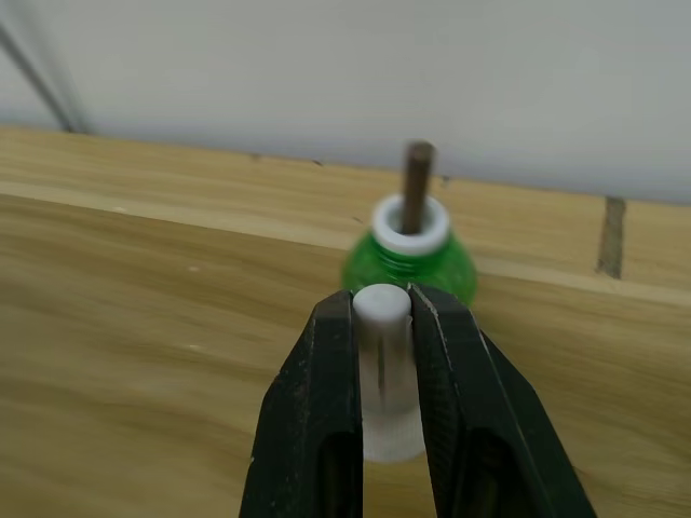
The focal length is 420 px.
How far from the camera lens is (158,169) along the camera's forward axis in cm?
21.9

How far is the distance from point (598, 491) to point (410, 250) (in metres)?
0.084

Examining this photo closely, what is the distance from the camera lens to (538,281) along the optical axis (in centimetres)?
15.9

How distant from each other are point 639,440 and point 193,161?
221 mm

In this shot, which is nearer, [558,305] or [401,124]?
[558,305]

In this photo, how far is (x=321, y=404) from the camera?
62 mm

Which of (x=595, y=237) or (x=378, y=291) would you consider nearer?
(x=378, y=291)

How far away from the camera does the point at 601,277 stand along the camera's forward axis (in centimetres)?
15.8

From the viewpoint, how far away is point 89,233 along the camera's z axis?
0.634 feet

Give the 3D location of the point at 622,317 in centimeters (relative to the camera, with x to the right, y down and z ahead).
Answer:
(9.7, 2.1, 14.7)

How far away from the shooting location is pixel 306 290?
0.165 meters

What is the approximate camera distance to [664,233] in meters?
0.170

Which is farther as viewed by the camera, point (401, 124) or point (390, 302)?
point (401, 124)

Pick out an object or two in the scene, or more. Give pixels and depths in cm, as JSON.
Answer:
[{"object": "small white cap", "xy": [383, 313], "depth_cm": 8.9}]

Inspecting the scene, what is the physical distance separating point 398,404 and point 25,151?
25.8 centimetres

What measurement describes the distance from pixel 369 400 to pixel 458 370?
0.039 m

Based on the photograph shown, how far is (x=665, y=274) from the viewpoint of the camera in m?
0.157

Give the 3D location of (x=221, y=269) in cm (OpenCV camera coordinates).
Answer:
(-5.2, 0.4, 17.4)
